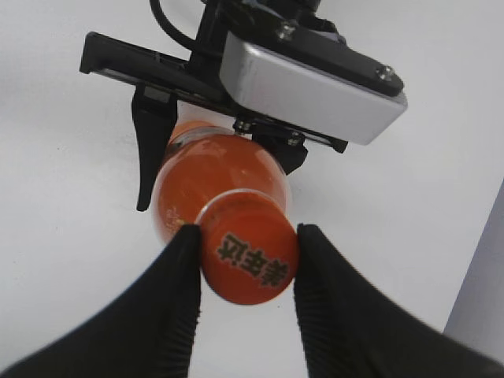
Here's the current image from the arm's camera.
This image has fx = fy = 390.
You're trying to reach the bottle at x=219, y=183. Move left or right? Left.
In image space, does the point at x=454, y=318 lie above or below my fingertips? Below.
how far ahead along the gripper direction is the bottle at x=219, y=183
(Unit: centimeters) ~2.6 centimetres.
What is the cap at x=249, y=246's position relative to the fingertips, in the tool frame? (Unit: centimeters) 0.0 centimetres left, then 1.3 centimetres up, then 1.3 centimetres back.
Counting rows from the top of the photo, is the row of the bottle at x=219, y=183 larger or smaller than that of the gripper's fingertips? Smaller.
